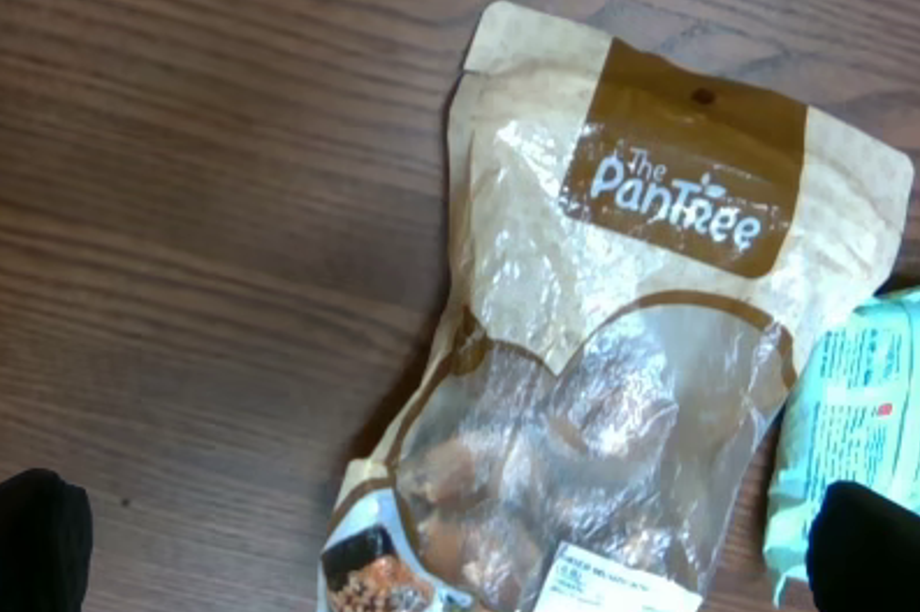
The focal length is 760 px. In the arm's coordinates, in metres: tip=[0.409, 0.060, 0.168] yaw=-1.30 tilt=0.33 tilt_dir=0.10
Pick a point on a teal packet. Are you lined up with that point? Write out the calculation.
Teal packet: pixel (897, 402)
Going straight down, the gripper lands at: (408, 281)
Gap right in the picture ≈ 0.166 m
Gap up in the picture ≈ -0.036 m
Picture right, in the arm's axes = (cos(yaw), sin(yaw)) = (cos(-1.30), sin(-1.30)) = (0.267, -0.964)
Picture up, in the arm's axes = (-sin(yaw), cos(yaw)) = (0.964, 0.267)
Move = gap right × picture right + gap up × picture up = 0.166 × (0.267, -0.964) + (-0.036) × (0.964, 0.267) = (0.010, -0.170) m
New position = tip + move = (0.409, 0.060) + (0.010, -0.170) = (0.419, -0.110) m
Distance to move = √(0.010² + (-0.170)²) = 0.170 m
Lined up (within 0.02 m)? 0.170 ≥ 0.02, so no
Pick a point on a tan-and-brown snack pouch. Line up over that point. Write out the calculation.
Tan-and-brown snack pouch: pixel (677, 212)
Going straight down, the gripper lands at: (408, 281)
Gap right in the picture ≈ 0.082 m
Gap up in the picture ≈ 0.029 m
Picture right, in the arm's axes = (cos(yaw), sin(yaw)) = (cos(-1.30), sin(-1.30)) = (0.267, -0.964)
Picture up, in the arm's axes = (-sin(yaw), cos(yaw)) = (0.964, 0.267)
Move = gap right × picture right + gap up × picture up = 0.082 × (0.267, -0.964) + 0.029 × (0.964, 0.267) = (0.050, -0.071) m
New position = tip + move = (0.409, 0.060) + (0.050, -0.071) = (0.459, -0.011) m
Distance to move = √(0.050² + (-0.071)²) = 0.087 m
Lined up before moving (within 0.02 m)? 0.087 ≥ 0.02, so no
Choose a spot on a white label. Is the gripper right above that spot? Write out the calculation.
White label: pixel (615, 610)
Going straight down, the gripper lands at: (408, 281)
Gap right in the picture ≈ 0.069 m
Gap up in the picture ≈ -0.104 m
Picture right, in the arm's axes = (cos(yaw), sin(yaw)) = (cos(-1.30), sin(-1.30)) = (0.267, -0.964)
Picture up, in the arm's axes = (-sin(yaw), cos(yaw)) = (0.964, 0.267)
Move = gap right × picture right + gap up × picture up = 0.069 × (0.267, -0.964) + (-0.104) × (0.964, 0.267) = (-0.082, -0.094) m
New position = tip + move = (0.409, 0.060) + (-0.082, -0.094) = (0.327, -0.034) m
Distance to move = √((-0.082)² + (-0.094)²) = 0.125 m
Lined up (within 0.02 m)? 0.125 ≥ 0.02, so no
